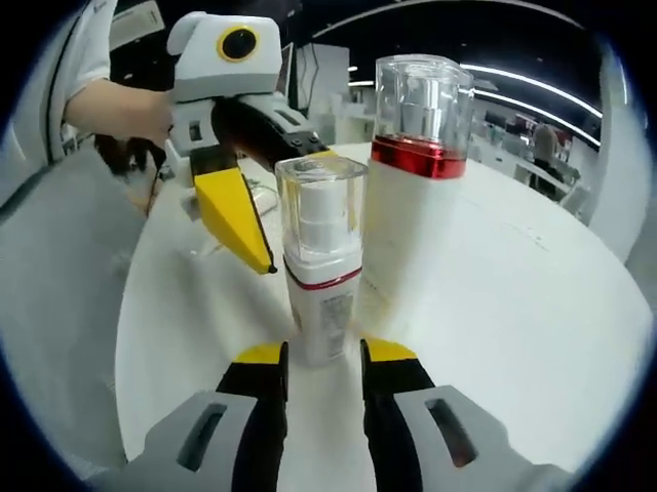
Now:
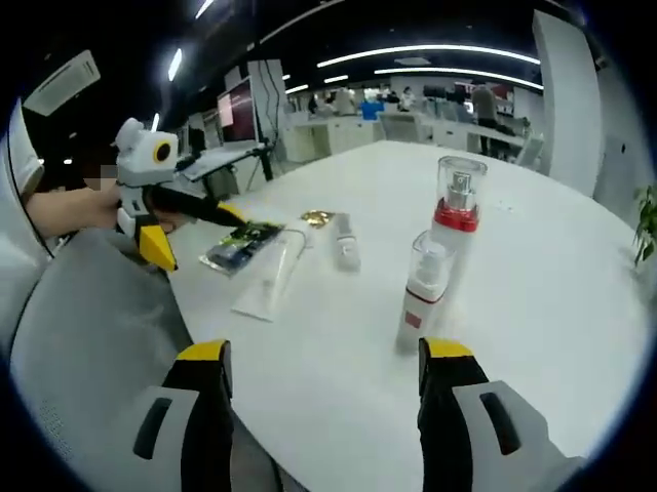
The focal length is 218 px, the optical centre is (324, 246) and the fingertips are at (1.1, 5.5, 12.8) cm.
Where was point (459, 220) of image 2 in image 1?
[411, 153]
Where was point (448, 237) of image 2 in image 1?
[391, 184]
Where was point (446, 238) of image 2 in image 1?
[387, 186]
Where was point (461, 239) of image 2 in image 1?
[414, 188]
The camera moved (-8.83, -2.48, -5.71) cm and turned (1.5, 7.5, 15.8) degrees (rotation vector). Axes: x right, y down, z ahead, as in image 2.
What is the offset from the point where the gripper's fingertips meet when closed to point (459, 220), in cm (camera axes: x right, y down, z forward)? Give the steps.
Match in image 1: (411, 153)
Lens distortion: too large to triangulate
Depth ≈ 14.0 cm
Right of the camera ≈ 10.0 cm
Down from the camera ≈ -1.9 cm
Offset = (right, down, depth) - fingertips = (10.0, -1.9, 14.0) - (1.1, 5.5, 12.8) = (8.9, -7.4, 1.2) cm
Between the fingers? no
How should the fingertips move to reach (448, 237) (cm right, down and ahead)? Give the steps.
Match in image 1: (391, 184)
Lens distortion: too large to triangulate
Depth ≈ 15.2 cm
Right of the camera ≈ 9.7 cm
Down from the camera ≈ -0.8 cm
Offset = (right, down, depth) - fingertips = (9.7, -0.8, 15.2) - (1.1, 5.5, 12.8) = (8.6, -6.3, 2.4) cm
Between the fingers? no
